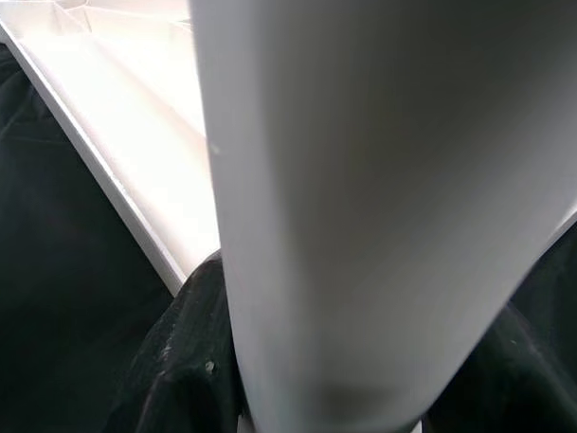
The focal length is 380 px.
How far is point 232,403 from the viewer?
0.204 feet

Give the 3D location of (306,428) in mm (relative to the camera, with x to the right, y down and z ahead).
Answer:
(3, 33, 60)

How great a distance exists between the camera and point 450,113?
0.047 meters

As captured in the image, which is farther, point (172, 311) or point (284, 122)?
point (172, 311)

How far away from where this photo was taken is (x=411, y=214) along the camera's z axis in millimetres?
53

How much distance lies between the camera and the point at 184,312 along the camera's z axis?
64 mm

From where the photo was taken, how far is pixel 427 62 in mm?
45

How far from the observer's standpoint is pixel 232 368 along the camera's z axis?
0.061m

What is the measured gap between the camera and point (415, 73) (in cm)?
4.5

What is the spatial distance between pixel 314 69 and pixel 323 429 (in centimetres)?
5.3

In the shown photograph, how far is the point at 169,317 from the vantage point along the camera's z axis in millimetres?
64

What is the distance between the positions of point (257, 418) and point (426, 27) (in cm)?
6.4

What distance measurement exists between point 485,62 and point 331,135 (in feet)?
0.065

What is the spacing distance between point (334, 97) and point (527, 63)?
0.023 meters

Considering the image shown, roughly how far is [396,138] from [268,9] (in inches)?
1.30

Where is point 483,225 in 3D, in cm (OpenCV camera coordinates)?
(2.8, 0.1, 5.6)

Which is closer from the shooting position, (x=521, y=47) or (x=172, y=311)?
(x=521, y=47)

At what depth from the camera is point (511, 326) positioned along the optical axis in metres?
0.063

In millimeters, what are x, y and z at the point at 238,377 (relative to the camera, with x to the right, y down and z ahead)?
(-8, 27, 64)
